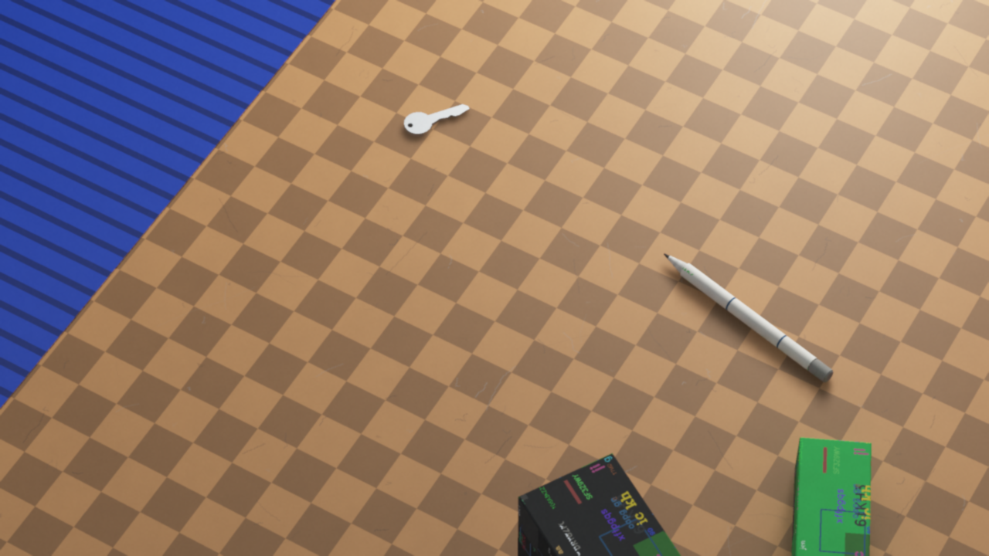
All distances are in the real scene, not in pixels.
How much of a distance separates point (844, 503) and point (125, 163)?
1267 mm

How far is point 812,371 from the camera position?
1810 millimetres

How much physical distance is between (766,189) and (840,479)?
26.6 cm

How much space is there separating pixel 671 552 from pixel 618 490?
5.0 cm

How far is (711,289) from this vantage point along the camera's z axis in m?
1.84

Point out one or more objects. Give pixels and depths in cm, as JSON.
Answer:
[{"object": "key", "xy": [426, 121], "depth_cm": 193.9}]

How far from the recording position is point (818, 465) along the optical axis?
1.73 metres

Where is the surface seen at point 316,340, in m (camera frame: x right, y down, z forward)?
(-0.119, 0.042, 1.833)

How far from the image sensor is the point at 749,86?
77.25 inches

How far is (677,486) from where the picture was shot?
5.791 feet

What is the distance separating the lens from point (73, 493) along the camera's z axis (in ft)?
5.79

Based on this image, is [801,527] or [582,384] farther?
[582,384]

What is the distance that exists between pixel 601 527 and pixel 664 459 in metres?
0.23

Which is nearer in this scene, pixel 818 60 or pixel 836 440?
pixel 836 440

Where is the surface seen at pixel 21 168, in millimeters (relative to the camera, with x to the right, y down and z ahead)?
(-484, -112, 2794)

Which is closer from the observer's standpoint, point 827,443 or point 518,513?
point 518,513

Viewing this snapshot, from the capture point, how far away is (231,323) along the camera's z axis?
1.84 meters

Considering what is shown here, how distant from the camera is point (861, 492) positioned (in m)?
1.72
